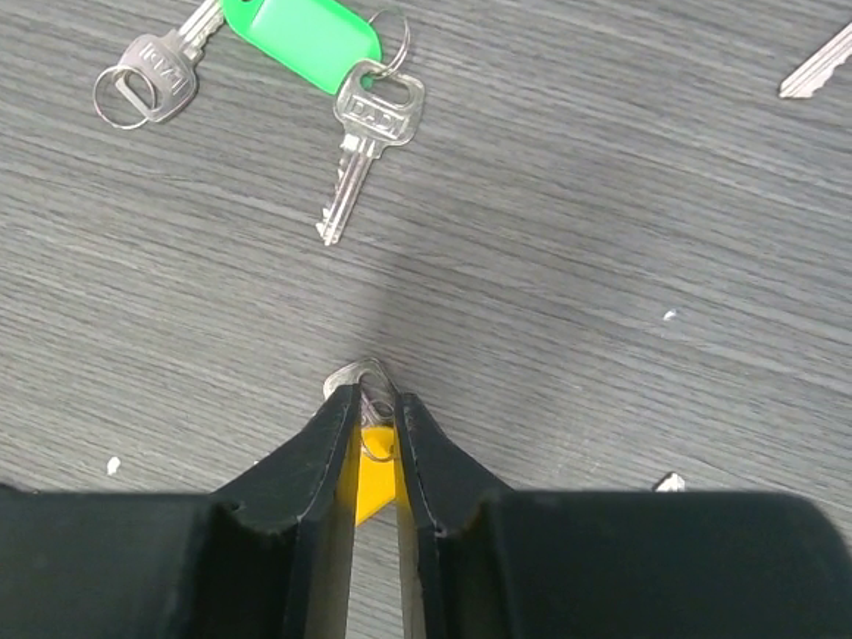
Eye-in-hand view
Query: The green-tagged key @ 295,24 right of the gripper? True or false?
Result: false
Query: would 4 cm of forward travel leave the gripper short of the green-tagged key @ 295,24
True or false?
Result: true
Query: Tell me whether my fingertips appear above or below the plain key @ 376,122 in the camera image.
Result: below
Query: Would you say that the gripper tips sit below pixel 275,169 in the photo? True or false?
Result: true
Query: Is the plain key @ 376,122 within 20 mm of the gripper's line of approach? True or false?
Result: false
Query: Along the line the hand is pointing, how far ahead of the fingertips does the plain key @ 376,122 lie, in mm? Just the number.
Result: 70
